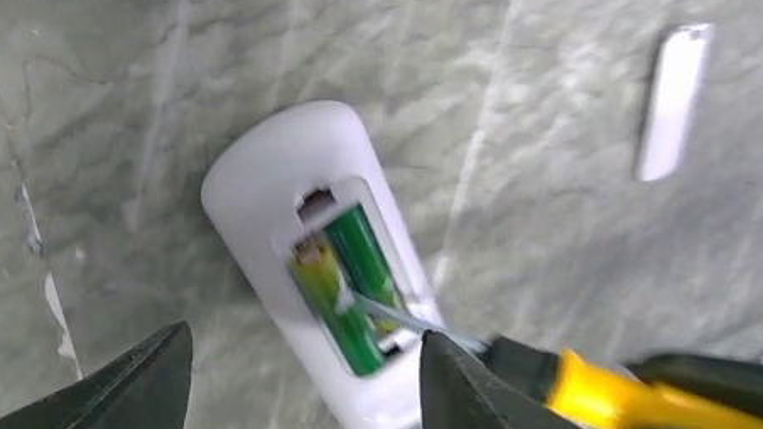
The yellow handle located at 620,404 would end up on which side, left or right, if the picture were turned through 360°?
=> right
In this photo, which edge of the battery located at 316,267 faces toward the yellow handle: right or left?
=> right
